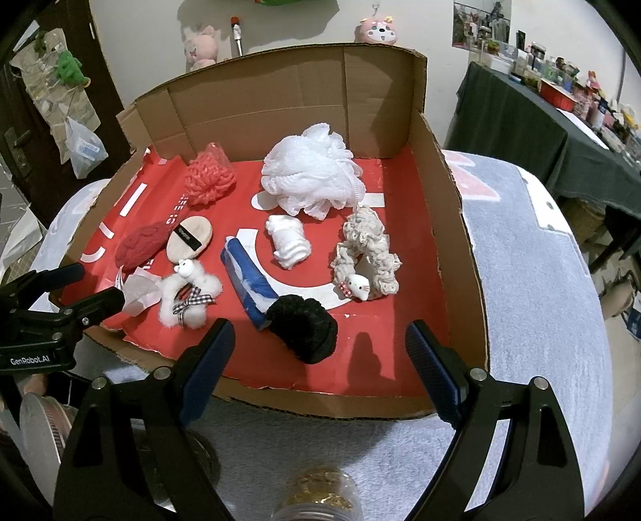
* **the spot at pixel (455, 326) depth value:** 12 cm.
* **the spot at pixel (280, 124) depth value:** 25 cm.
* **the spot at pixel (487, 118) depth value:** 67 cm.
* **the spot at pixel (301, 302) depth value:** 15 cm.
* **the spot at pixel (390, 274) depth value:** 15 cm.
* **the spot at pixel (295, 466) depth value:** 11 cm.
